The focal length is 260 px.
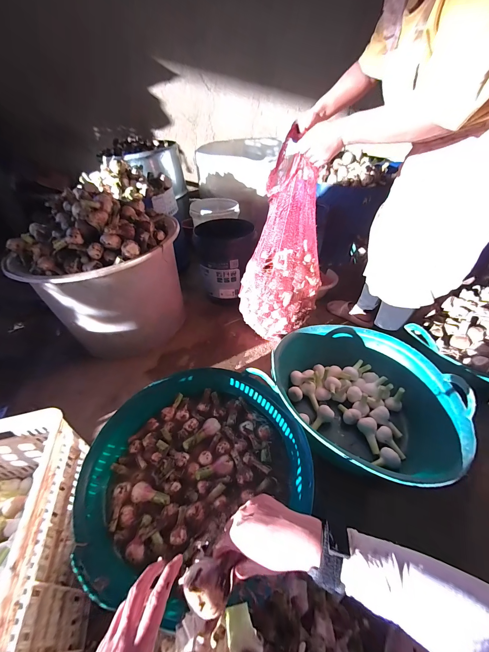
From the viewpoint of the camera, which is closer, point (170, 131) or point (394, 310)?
point (394, 310)

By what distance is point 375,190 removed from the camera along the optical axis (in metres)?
1.43

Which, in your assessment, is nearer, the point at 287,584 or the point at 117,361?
the point at 287,584

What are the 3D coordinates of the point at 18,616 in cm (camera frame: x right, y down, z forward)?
(-34.9, 44.8, 39.5)

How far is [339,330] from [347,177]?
3.279 feet

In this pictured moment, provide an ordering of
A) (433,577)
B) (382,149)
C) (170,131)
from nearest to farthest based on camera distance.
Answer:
1. (433,577)
2. (382,149)
3. (170,131)

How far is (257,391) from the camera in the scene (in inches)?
31.09

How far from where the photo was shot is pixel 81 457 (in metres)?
0.64

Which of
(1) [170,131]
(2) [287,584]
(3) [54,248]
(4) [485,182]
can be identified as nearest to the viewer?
(2) [287,584]

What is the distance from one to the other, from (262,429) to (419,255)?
73.9 centimetres

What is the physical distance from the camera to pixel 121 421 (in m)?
0.70

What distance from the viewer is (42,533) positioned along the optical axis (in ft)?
1.57

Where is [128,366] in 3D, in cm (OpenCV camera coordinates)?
(-50.7, 17.5, 112.0)

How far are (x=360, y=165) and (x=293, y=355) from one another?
1.26 m

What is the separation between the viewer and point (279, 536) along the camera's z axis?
29.8 centimetres

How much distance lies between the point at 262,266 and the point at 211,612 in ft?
2.63

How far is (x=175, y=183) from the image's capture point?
1.95 metres

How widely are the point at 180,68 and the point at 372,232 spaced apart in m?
2.29

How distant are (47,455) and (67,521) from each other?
0.16 meters

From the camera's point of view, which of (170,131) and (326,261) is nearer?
(326,261)

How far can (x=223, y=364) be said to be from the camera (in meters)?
1.07

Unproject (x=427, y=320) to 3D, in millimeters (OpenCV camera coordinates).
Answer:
(723, -22, 1012)

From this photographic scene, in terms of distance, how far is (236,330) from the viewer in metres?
1.23
